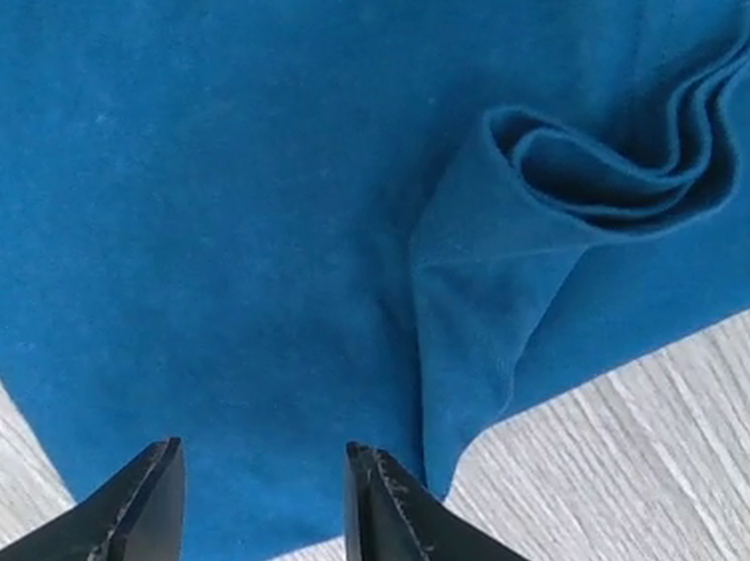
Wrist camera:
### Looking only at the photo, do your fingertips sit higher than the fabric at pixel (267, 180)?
No.

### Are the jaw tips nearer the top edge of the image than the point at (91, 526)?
Yes.

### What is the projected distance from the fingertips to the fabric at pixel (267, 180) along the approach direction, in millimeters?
57 millimeters forward.

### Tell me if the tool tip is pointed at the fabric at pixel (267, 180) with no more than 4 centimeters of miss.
Yes

